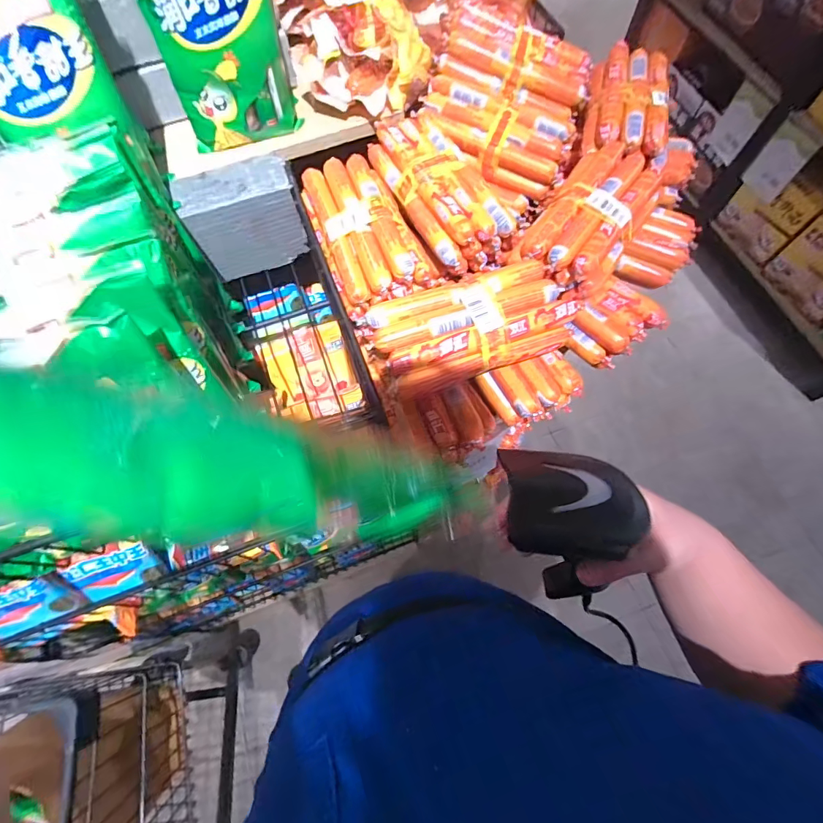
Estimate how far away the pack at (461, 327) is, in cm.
33.7
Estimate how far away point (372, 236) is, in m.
0.363
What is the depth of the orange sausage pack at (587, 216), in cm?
38.0
